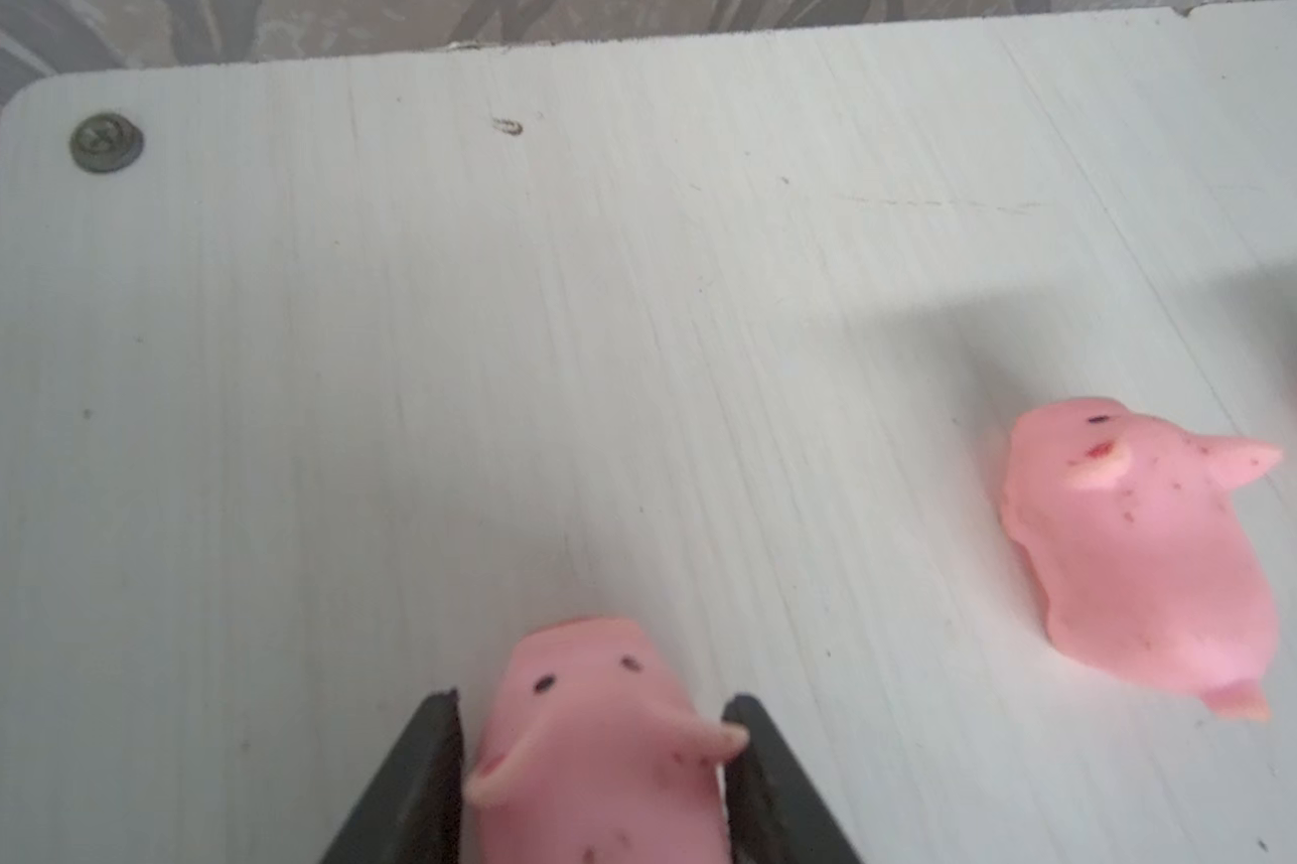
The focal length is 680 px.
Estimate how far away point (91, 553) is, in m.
0.103
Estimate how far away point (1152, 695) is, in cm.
11.9
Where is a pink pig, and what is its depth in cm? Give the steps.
Position in the image: (601, 833)
Edges: (465, 786), (718, 786)
Apparent size = 718 - 465 = 253 px
Real size ≈ 3.0 cm
Depth = focal length * real size / apparent size = 680 * 3.0 / 253 = 8.1 cm
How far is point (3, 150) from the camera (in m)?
0.128
